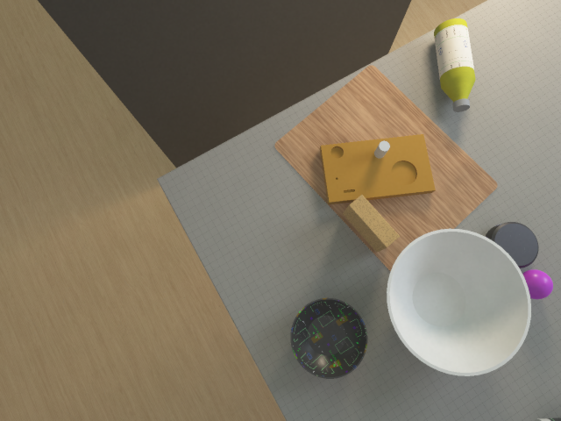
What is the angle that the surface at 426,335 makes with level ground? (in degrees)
approx. 49 degrees

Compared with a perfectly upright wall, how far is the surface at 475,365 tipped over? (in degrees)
approx. 32 degrees

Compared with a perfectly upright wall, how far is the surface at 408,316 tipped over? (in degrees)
approx. 41 degrees

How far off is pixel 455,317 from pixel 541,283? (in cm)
approx. 15.3cm

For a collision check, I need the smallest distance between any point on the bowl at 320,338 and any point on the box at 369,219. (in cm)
approx. 11.3cm

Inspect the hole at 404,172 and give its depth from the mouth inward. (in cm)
approx. 0.5cm

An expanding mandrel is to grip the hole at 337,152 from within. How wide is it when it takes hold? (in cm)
approx. 2.5cm

